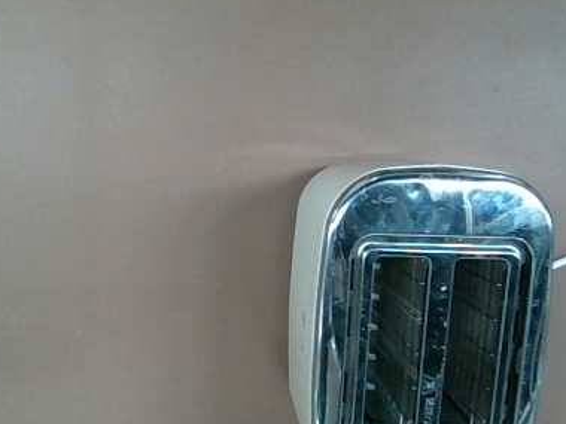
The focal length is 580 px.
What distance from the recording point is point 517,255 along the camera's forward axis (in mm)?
377

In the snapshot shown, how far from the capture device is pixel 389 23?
1.745 ft

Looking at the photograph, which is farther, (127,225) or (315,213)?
(127,225)

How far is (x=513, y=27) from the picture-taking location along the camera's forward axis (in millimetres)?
543

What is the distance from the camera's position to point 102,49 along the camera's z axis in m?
0.509

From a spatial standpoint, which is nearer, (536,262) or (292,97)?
(536,262)

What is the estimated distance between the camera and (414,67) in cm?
53.8

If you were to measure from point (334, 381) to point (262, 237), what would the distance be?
0.626 ft

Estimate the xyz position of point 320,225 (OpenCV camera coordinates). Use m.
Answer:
(0.024, 0.009, 0.384)

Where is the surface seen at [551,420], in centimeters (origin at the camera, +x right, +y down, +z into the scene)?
(27.1, 21.1, 58.5)

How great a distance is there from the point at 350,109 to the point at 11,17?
1.022 feet

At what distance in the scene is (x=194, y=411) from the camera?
55.0 centimetres

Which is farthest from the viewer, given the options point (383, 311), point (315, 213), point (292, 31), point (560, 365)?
point (560, 365)

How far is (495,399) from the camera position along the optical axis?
0.391 metres

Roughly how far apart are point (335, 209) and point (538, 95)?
29.3cm

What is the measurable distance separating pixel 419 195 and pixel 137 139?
0.271 meters

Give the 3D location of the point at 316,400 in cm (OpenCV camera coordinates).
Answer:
(2.2, 12.7, 38.2)

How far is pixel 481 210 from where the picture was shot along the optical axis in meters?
0.371

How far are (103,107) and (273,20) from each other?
17.0 cm

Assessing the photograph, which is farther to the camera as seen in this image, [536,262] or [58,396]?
[58,396]

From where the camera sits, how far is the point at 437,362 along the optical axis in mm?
377

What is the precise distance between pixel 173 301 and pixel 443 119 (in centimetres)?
30.1

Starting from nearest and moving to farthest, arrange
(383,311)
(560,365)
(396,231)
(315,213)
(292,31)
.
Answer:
(396,231) < (315,213) < (383,311) < (292,31) < (560,365)
